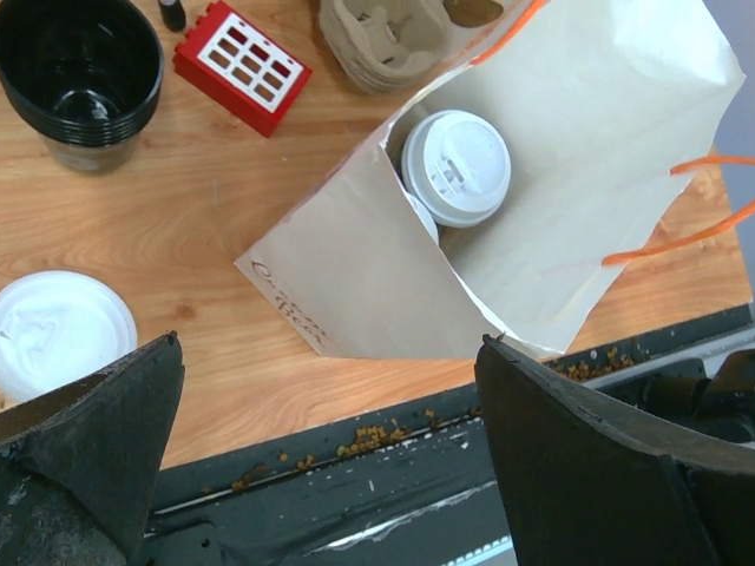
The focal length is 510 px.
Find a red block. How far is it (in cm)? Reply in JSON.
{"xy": [235, 65], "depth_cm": 41.5}
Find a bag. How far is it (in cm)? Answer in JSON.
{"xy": [601, 79], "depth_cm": 32.0}
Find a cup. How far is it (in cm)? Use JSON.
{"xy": [76, 47], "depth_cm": 32.9}
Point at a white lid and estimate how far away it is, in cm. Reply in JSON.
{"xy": [58, 330], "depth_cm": 33.5}
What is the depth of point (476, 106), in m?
0.405
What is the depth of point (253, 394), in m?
0.418
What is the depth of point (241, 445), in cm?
40.9
